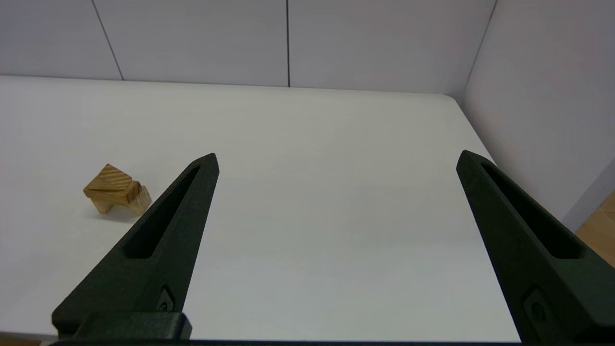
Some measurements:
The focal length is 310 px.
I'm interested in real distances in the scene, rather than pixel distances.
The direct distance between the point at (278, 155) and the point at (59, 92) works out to 54.4 centimeters.
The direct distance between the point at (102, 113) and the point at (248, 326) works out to 53.6 centimeters.
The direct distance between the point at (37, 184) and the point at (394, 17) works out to 66.3 centimeters.
